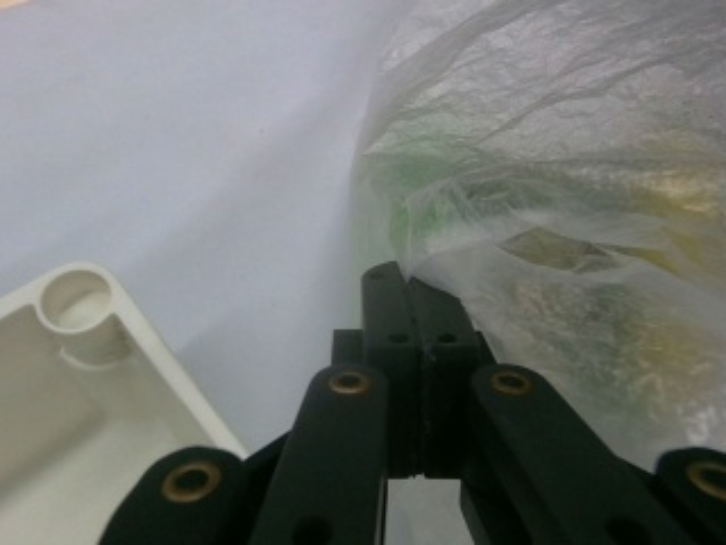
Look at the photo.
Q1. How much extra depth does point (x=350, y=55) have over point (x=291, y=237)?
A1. 2.6 inches

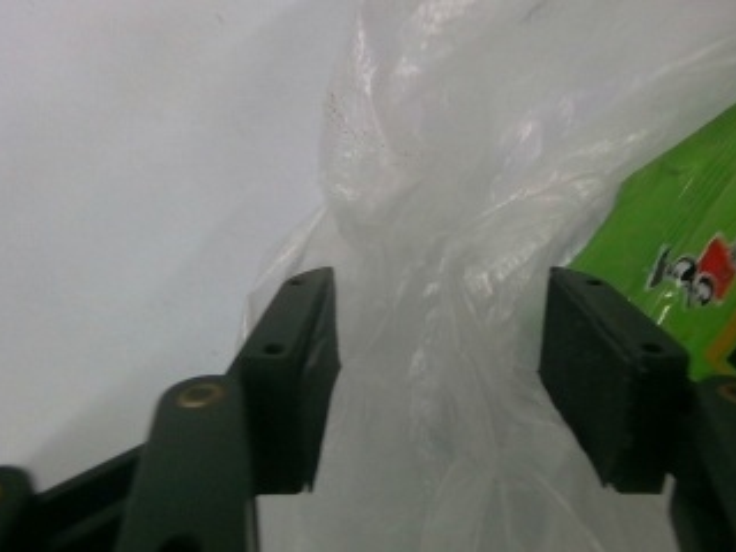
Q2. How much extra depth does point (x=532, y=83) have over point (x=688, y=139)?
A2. 0.9 inches

